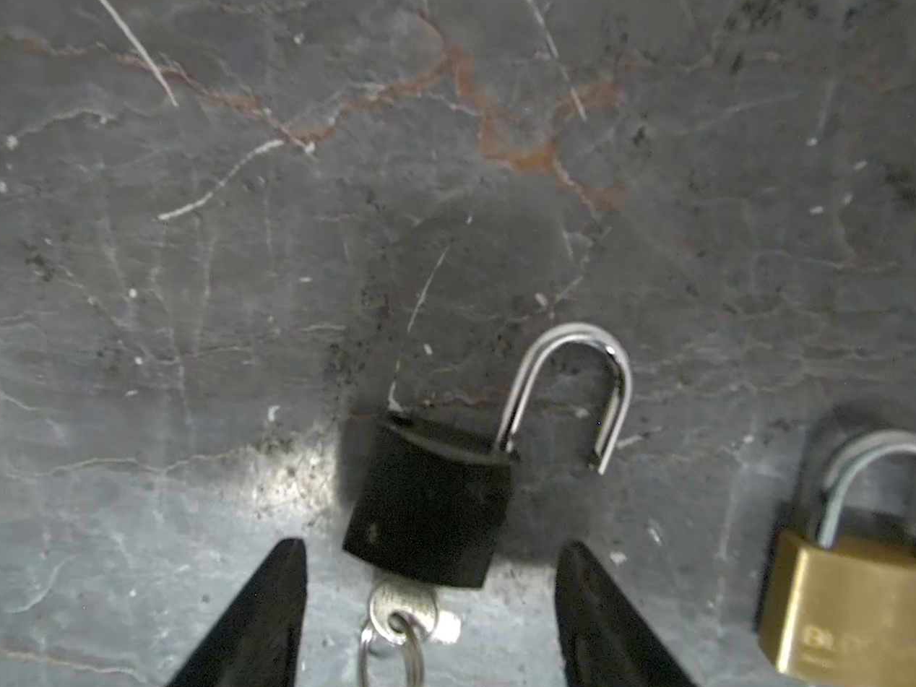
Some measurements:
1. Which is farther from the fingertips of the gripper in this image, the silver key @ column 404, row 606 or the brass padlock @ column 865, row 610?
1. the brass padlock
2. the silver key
1
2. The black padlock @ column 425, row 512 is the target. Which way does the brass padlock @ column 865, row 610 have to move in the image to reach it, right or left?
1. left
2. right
1
